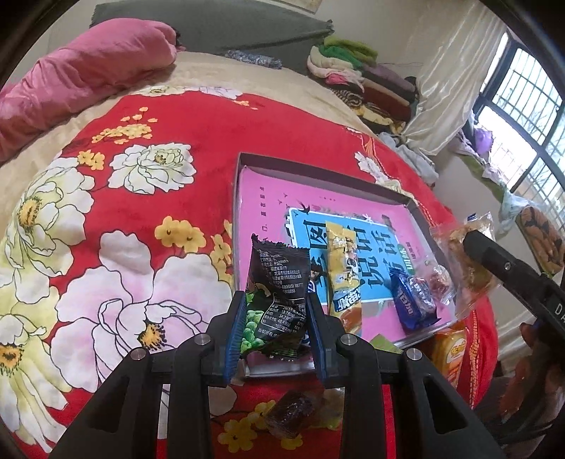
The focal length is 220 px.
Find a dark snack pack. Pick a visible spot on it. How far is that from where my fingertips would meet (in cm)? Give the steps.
Where the fingertips would meet: at (277, 298), depth ≈ 13.1 cm
Dark snack pack: at (279, 268), depth ≈ 10.4 cm
Ahead = object depth - fingertip depth = 10.4 - 13.1 = -2.7 cm
Right of the fingertips ≈ 0.1 cm
Down from the fingertips ≈ -2.2 cm
Distance = √(ahead² + right² + down²) = √((-2.7)² + 0.1² + (-2.2)²) = 3.5 cm
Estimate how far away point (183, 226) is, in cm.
16.8
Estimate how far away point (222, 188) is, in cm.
23.0
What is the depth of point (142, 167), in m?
0.188
